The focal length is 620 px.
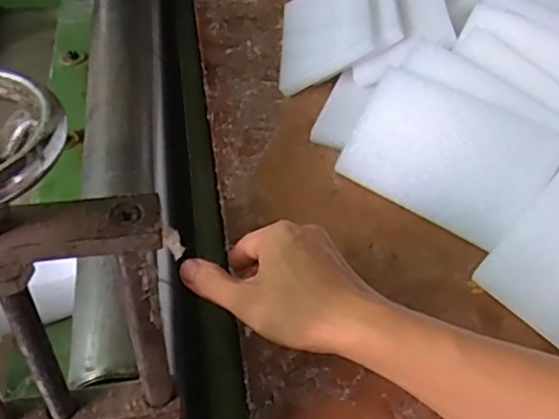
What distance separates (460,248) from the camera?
0.525 m

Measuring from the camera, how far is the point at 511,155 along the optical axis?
0.511 meters

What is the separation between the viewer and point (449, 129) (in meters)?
0.535

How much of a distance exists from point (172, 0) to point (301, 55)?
0.776ft

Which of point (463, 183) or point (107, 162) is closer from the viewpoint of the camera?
point (107, 162)

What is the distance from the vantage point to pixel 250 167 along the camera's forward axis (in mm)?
596

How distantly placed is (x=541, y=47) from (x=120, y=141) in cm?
37.3

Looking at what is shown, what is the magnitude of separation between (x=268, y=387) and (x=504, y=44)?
0.367 meters

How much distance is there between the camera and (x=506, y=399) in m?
0.308

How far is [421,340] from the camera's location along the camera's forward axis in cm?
33.0

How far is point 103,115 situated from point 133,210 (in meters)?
0.270

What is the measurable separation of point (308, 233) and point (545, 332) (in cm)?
20.8

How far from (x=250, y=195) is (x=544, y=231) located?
0.826ft

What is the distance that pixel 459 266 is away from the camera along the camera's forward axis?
0.515 metres

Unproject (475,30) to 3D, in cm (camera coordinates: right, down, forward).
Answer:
(18.2, -16.6, 57.1)

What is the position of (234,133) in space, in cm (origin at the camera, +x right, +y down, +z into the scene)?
(-4.5, -7.7, 62.8)

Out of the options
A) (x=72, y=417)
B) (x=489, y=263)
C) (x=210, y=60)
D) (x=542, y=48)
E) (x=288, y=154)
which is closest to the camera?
(x=72, y=417)

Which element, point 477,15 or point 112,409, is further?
point 477,15

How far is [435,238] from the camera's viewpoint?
1.749 ft

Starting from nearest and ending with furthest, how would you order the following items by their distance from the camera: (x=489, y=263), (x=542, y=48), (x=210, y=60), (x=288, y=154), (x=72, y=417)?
(x=72, y=417)
(x=489, y=263)
(x=542, y=48)
(x=288, y=154)
(x=210, y=60)

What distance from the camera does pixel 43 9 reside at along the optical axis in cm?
82.0

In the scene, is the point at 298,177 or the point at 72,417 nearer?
the point at 72,417

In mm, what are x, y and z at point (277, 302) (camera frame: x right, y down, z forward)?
(-1, 55, 372)
